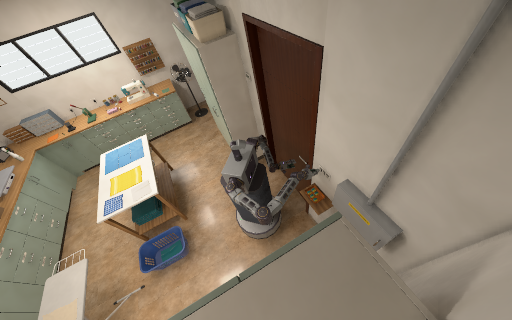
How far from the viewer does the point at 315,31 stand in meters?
0.972

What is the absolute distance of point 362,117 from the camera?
0.964 meters

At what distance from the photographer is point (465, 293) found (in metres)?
0.430

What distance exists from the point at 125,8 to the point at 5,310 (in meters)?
4.154

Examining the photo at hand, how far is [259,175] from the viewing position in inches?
70.74

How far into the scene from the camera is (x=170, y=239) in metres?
2.659

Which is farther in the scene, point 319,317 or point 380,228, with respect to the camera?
point 380,228

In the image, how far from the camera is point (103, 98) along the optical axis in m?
3.720

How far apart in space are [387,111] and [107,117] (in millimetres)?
4225

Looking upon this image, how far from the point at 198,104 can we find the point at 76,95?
2.217 meters

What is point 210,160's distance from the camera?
3.559 meters

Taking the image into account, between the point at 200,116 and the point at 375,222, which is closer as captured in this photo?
the point at 375,222

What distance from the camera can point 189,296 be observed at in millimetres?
2276

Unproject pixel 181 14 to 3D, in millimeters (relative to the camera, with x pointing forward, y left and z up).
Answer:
(2028, 785, 1532)

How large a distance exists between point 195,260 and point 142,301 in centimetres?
73.1

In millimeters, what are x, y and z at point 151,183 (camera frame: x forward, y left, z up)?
(2323, 1261, -283)

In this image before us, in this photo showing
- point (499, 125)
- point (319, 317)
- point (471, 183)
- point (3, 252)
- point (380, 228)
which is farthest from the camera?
point (3, 252)

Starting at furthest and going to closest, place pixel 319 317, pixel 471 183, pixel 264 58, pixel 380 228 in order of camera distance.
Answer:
pixel 264 58 → pixel 380 228 → pixel 471 183 → pixel 319 317

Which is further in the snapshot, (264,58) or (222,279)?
(222,279)

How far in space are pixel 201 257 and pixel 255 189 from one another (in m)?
1.483

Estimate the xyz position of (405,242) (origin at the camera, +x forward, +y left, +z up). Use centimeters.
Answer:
(112.0, -87.0, -48.0)

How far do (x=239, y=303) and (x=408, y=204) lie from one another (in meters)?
0.956

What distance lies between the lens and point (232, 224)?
2.728 m
